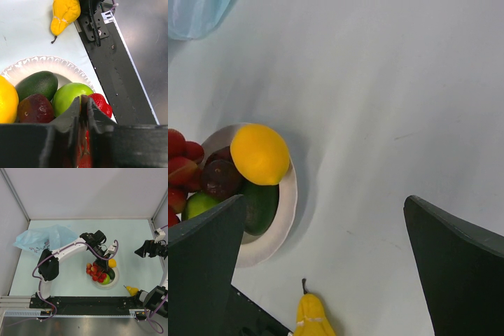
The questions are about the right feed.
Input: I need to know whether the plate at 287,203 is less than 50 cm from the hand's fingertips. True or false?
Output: true
